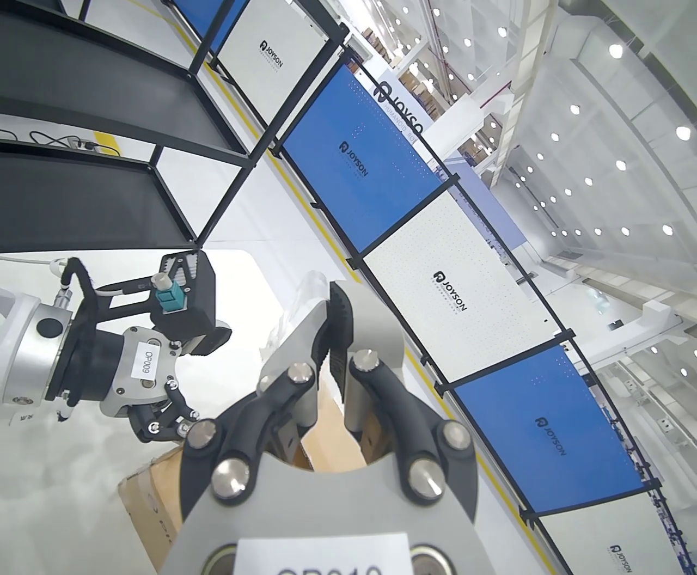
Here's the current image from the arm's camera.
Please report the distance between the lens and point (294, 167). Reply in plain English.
Looking through the camera, point (294, 167) is about 270 centimetres away.
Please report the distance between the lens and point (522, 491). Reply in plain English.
Looking through the camera, point (522, 491) is about 228 centimetres away.
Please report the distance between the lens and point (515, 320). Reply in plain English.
Looking through the camera, point (515, 320) is about 207 centimetres away.
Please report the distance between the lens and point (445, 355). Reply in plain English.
Looking through the camera, point (445, 355) is about 241 centimetres away.
